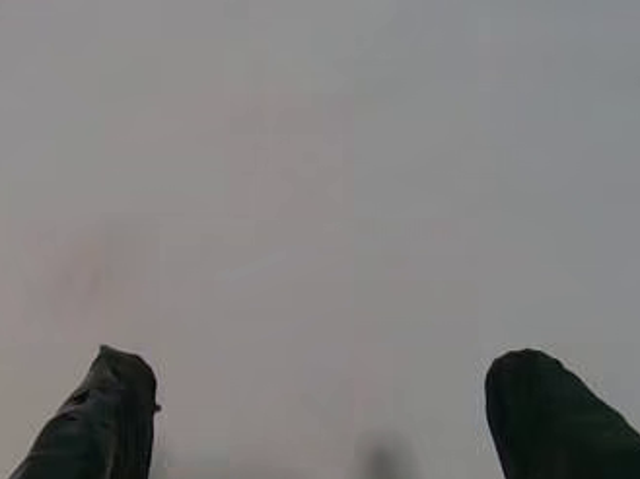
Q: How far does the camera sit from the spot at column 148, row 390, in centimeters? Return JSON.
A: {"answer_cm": 9.9}
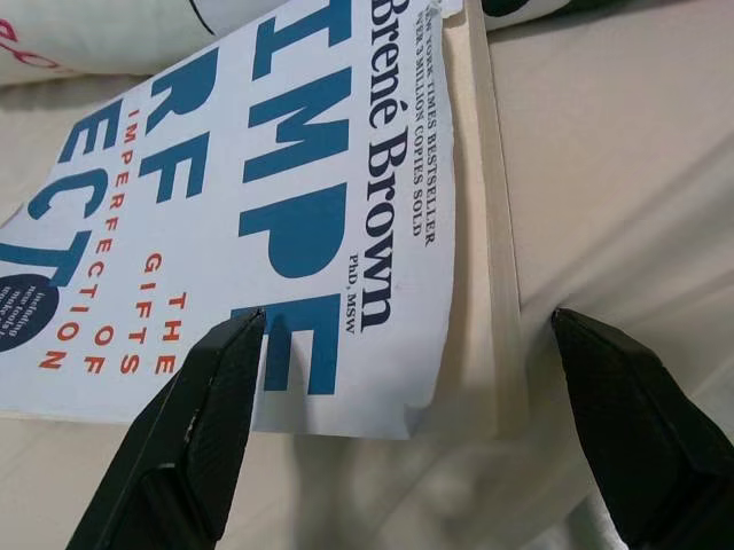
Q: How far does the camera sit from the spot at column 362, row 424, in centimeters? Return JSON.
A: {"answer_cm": 9.4}
